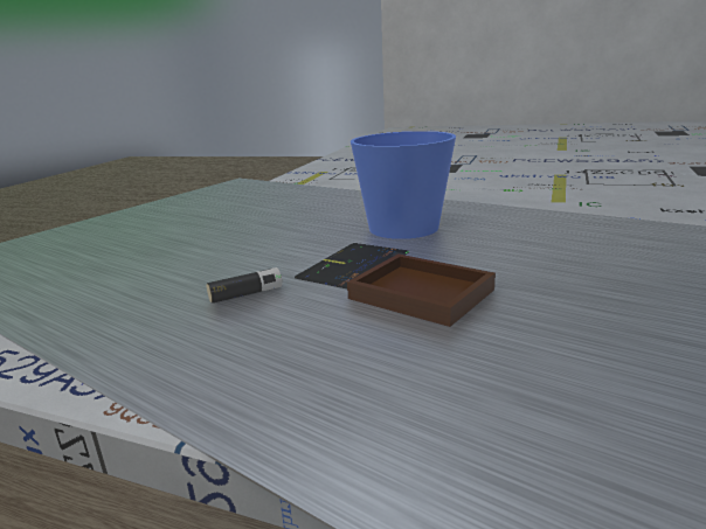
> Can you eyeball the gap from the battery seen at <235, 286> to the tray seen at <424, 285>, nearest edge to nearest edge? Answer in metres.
0.050
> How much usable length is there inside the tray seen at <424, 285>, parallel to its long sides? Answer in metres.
0.066
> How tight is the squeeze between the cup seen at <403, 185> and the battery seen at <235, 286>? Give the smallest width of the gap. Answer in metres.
0.122
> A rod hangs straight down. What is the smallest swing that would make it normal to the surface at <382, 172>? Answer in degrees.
80
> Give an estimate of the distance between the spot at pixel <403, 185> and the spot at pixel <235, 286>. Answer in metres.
0.167
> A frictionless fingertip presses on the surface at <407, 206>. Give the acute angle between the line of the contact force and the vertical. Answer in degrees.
80
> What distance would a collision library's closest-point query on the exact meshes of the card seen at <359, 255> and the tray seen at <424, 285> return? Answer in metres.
0.004
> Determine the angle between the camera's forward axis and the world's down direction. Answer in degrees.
69
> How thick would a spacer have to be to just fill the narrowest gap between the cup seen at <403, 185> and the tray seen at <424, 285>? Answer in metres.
0.069
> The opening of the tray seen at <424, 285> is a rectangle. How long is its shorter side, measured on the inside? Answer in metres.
0.053
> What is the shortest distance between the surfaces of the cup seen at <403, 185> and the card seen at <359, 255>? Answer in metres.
0.024
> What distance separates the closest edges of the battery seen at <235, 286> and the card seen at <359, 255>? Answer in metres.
0.015
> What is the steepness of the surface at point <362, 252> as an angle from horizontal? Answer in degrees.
0
